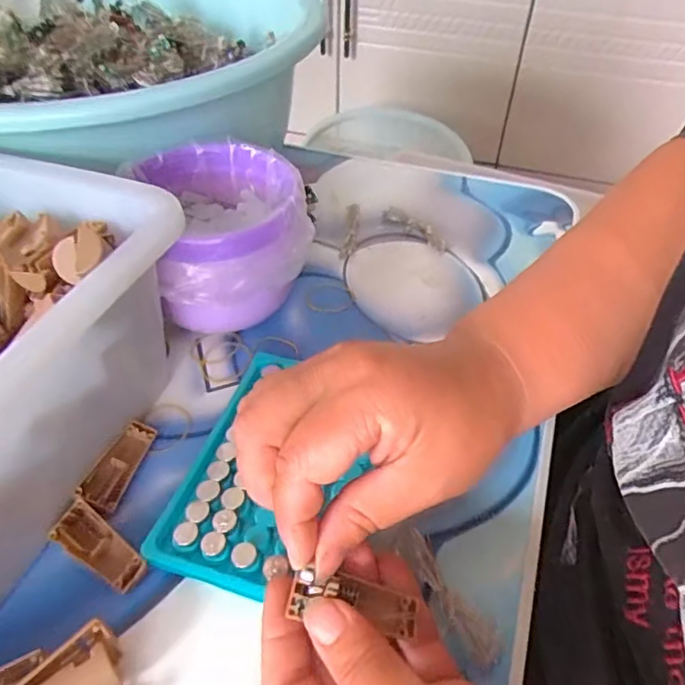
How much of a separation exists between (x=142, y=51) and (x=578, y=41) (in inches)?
37.85

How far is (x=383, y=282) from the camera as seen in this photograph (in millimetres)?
412

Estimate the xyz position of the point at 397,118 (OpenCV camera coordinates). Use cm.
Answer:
(11.8, -47.5, 118.7)

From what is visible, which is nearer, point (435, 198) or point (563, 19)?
point (435, 198)

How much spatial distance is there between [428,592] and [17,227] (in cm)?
26.5

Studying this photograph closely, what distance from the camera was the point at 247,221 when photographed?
374mm

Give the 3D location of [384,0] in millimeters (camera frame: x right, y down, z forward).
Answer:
(85, -695, 1137)

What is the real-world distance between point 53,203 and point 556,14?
3.603 feet

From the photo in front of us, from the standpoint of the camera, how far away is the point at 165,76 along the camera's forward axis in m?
0.437

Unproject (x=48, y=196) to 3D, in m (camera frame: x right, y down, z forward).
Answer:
(-0.155, -0.077, 0.295)

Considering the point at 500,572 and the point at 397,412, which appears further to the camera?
the point at 500,572

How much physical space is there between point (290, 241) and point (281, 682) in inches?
8.67

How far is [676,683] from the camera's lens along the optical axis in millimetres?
194

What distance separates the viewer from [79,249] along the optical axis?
0.240 metres

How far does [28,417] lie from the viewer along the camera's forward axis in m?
0.232

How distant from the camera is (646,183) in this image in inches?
11.64

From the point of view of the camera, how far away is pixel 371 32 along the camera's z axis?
117.1 centimetres

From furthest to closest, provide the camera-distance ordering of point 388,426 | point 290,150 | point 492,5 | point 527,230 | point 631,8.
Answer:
point 492,5
point 631,8
point 290,150
point 527,230
point 388,426

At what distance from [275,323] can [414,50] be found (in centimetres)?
103.6

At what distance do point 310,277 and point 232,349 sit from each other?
8.6cm

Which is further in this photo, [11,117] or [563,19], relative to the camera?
[563,19]

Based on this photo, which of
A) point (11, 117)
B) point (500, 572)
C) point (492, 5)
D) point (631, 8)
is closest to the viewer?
point (500, 572)

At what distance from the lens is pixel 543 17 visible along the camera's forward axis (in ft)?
3.527
